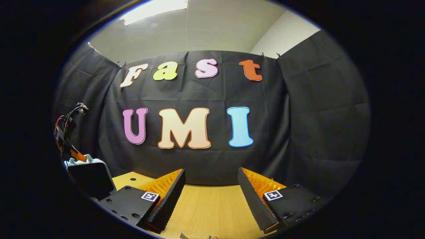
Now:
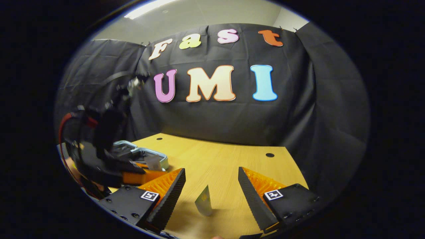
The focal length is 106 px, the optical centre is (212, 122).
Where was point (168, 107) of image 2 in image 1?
[139, 149]
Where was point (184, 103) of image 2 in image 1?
[156, 148]
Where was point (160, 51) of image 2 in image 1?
[132, 78]
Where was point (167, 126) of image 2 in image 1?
[139, 167]
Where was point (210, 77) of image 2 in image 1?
[183, 122]
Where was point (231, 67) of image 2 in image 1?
[206, 111]
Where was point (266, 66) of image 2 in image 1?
[243, 108]
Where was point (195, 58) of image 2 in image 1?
[168, 94]
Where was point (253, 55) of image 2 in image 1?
[231, 95]
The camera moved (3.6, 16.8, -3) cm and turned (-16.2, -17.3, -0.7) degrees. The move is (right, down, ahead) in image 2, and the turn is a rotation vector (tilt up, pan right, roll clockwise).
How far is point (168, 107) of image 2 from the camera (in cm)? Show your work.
Same point in image 1: (139, 149)
Lens distortion: too large to triangulate
Depth by eye ≈ 85.4 cm
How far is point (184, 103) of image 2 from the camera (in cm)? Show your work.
Same point in image 1: (156, 148)
Lens distortion: too large to triangulate
Depth by eye ≈ 81.5 cm
